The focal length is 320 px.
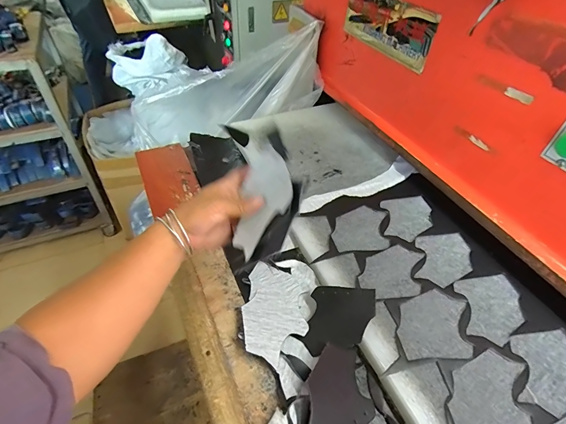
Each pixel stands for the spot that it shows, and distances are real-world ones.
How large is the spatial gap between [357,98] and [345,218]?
33.4cm

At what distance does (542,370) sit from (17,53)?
63.52 inches

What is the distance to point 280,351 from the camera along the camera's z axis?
1.536 ft

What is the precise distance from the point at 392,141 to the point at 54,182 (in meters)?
1.493

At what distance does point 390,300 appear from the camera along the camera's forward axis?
521 millimetres

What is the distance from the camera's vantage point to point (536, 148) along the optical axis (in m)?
0.488

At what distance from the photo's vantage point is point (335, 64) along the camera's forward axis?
850 millimetres

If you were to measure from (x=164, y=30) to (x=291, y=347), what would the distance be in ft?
5.325

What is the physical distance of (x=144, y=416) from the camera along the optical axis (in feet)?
3.776

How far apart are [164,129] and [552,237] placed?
0.977 meters

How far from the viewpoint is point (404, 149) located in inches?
27.83

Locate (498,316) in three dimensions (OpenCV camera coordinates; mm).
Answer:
(339, 164, 508)

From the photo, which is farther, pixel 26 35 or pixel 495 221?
pixel 26 35

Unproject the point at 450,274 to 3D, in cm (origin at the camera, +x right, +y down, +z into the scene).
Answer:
(29.0, 10.8, 55.9)

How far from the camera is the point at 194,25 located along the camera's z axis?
60.97 inches

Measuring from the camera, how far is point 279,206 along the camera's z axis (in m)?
0.363

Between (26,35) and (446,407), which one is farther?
(26,35)

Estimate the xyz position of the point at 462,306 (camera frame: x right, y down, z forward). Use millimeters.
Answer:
(289, 152, 521)

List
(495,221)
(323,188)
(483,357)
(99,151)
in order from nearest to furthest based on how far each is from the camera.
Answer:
(483,357) < (495,221) < (323,188) < (99,151)

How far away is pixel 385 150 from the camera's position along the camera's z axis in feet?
2.625

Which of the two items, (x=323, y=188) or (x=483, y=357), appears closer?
(x=483, y=357)

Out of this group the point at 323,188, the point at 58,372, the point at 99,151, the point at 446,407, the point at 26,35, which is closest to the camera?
the point at 58,372

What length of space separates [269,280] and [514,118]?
1.550 ft
